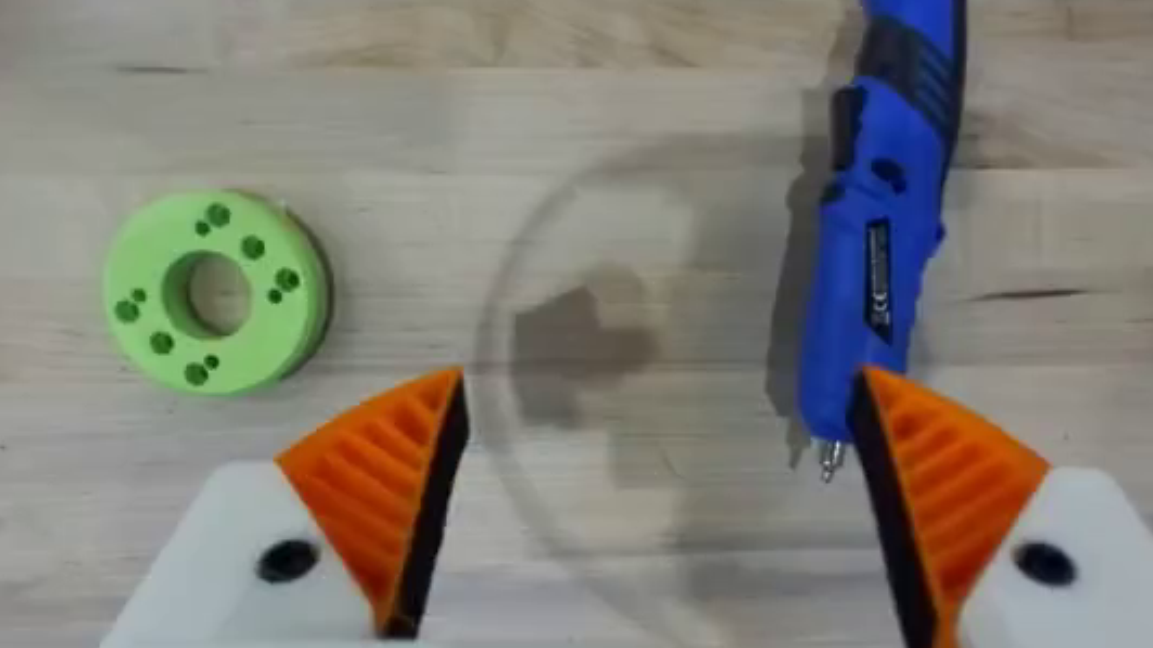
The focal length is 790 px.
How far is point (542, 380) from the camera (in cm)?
36.9
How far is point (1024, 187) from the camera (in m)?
0.369
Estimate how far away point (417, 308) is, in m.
0.362
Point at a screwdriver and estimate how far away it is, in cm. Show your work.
Position in the image: (894, 111)
Edges: (819, 217), (944, 233)
Size in the image = √((944 - 819)² + (233 - 217)²) = 126 px
Actual size ≈ 5.4 cm
Depth = focal length × actual size / size in the image = 790 × 5.4 / 126 = 33.9 cm
